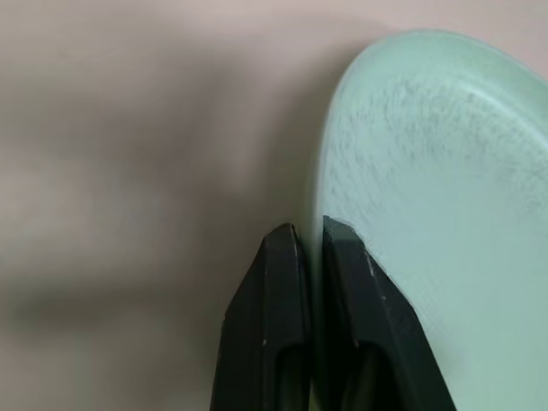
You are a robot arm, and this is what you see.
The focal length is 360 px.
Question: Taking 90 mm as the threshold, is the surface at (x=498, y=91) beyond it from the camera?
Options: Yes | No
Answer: Yes

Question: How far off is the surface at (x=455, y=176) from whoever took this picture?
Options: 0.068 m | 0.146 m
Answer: 0.146 m

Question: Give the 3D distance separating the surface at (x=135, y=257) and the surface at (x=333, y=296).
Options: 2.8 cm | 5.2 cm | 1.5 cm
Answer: 5.2 cm

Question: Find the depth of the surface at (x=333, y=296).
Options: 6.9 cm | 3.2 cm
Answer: 6.9 cm

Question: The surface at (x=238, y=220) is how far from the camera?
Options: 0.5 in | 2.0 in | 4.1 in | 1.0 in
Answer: 4.1 in

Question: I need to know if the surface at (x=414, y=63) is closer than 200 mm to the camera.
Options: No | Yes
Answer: Yes

